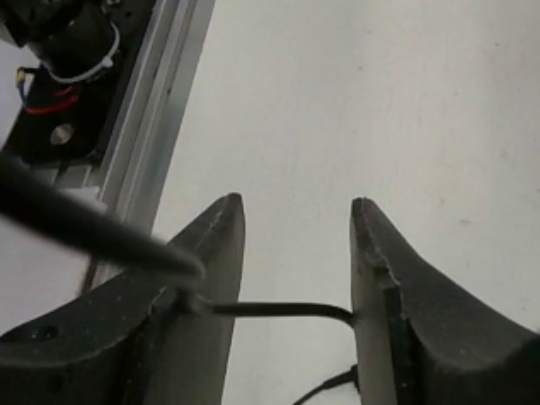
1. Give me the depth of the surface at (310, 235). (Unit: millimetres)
399
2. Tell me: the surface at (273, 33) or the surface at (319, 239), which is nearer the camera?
surface at (319, 239)
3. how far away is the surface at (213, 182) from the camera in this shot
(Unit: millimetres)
447
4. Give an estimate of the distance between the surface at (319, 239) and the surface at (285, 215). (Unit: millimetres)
30
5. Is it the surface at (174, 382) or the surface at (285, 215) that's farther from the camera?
surface at (285, 215)
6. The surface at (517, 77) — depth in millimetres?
402
